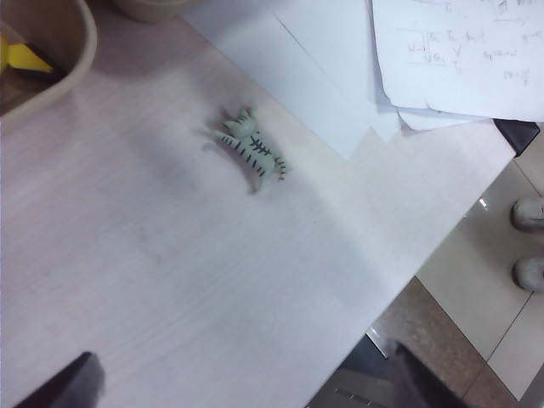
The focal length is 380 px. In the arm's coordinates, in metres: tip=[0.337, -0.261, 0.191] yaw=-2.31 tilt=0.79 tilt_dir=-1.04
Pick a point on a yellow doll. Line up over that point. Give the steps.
Yellow doll: at (21, 58)
Going straight down, the gripper lands at: (188, 321)
Offset right in the image ~ -0.107 m
Offset up in the image ~ 0.144 m
Image right, in the arm's axes = (cos(yaw), sin(yaw)) = (cos(-2.31), sin(-2.31)) = (-0.674, -0.739)
Image up, in the arm's axes = (-sin(yaw), cos(yaw)) = (0.739, -0.674)
Move = offset right * image right + offset up * image up = -0.107 * (-0.674, -0.739) + 0.144 * (0.739, -0.674) = (0.179, -0.018) m
New position = tip + move = (0.337, -0.261) + (0.179, -0.018) = (0.516, -0.279) m
Length of the move = sqrt(0.179**2 + (-0.018)**2) = 0.180 m
Already lined up (within 0.02 m)? 0.180 >= 0.02, so no
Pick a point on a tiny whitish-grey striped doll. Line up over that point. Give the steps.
Tiny whitish-grey striped doll: at (251, 149)
Going straight down, the gripper lands at: (188, 321)
Offset right in the image ~ 0.031 m
Offset up in the image ~ 0.113 m
Image right, in the arm's axes = (cos(yaw), sin(yaw)) = (cos(-2.31), sin(-2.31)) = (-0.674, -0.739)
Image up, in the arm's axes = (-sin(yaw), cos(yaw)) = (0.739, -0.674)
Move = offset right * image right + offset up * image up = 0.031 * (-0.674, -0.739) + 0.113 * (0.739, -0.674) = (0.063, -0.099) m
New position = tip + move = (0.337, -0.261) + (0.063, -0.099) = (0.400, -0.360) m
Length of the move = sqrt(0.063**2 + (-0.099)**2) = 0.117 m
Already lined up (within 0.02 m)? 0.117 >= 0.02, so no
